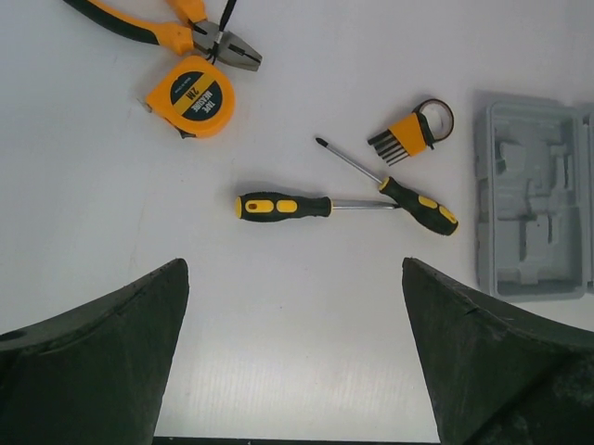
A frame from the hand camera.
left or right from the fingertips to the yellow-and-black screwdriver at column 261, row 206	left
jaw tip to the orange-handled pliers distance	9.4 inches
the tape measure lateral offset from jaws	left: 3.2 inches
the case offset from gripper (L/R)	right: 9.9 inches
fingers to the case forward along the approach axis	8.8 inches
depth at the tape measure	11.3 inches
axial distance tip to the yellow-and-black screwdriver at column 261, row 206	4.6 inches
